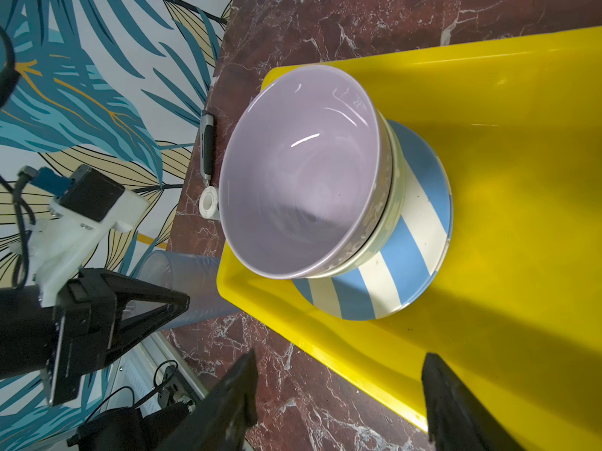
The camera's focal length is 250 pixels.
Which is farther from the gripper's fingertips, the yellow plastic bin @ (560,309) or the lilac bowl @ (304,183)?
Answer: yellow plastic bin
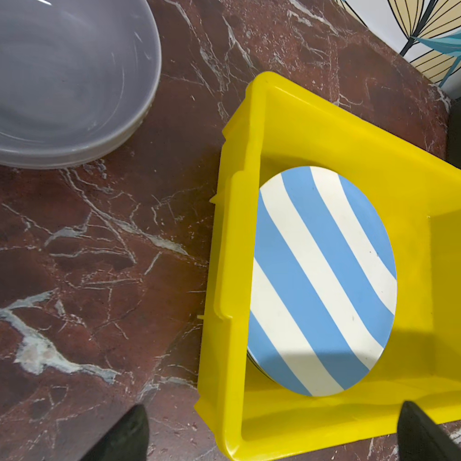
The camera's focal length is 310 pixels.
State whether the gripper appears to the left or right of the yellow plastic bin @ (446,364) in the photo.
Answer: left
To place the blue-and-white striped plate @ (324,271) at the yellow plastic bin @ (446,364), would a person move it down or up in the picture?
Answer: down
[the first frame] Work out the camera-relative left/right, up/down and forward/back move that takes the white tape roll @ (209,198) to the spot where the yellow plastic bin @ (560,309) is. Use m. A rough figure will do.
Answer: right: 0.40 / down: 0.10 / back: 0.24
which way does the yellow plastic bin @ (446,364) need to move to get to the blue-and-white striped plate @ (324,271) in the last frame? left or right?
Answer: left
